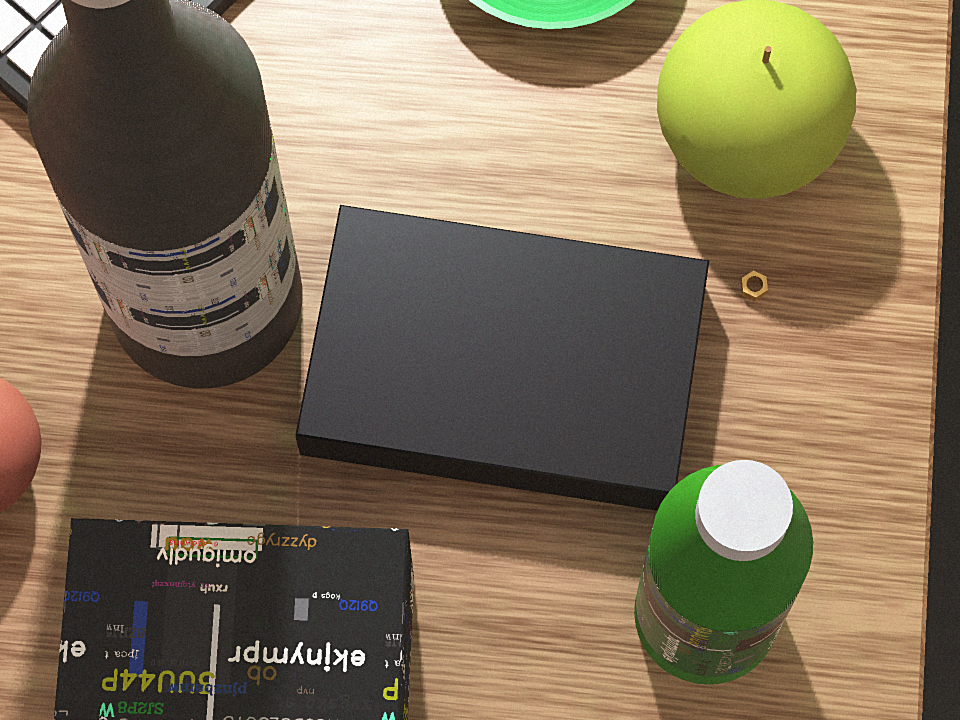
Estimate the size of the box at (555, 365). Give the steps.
Physical span ≈ 14.2 cm
Edges: (316, 329), (690, 386)
Span in the image = √((690 - 316)² + (386 - 329)²) = 378 px
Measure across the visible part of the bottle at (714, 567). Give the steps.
Physical span ≈ 5.2 cm
Edges: (650, 536), (791, 605)
Span in the image = √((791 - 650)² + (605 - 536)²) = 157 px
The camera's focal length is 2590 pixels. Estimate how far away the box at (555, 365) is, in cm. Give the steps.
Depth = focal length · physical span / span in the image = 2590 · 14.2 / 378 = 97.3 cm
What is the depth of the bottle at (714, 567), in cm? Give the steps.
Depth = focal length · physical span / span in the image = 2590 · 5.2 / 157 = 85.8 cm
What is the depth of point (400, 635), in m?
0.893
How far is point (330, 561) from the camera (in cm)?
90.1
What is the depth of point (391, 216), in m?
0.992
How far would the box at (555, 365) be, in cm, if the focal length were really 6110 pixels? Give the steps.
Depth = focal length · physical span / span in the image = 6110 · 14.2 / 378 = 229.5 cm
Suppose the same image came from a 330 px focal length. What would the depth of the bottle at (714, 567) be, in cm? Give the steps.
Depth = focal length · physical span / span in the image = 330 · 5.2 / 157 = 10.9 cm
